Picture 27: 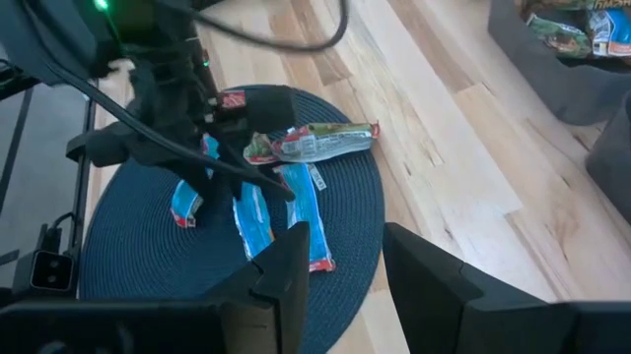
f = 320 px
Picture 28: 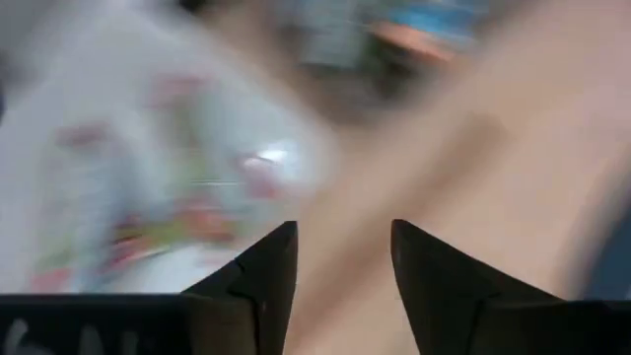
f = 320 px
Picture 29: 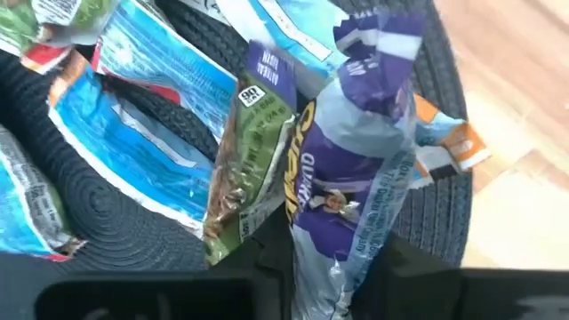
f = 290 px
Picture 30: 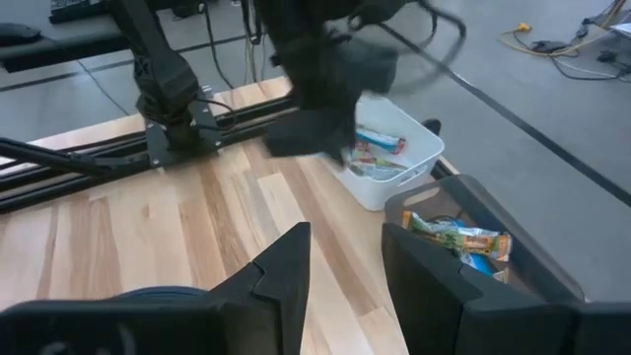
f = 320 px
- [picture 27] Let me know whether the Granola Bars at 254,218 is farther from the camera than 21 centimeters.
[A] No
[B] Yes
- B
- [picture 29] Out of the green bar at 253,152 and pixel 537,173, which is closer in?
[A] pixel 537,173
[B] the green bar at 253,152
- B
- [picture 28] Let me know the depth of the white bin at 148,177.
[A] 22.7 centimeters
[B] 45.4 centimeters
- A
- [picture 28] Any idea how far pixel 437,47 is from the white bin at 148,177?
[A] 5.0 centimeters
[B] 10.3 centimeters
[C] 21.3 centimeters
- C
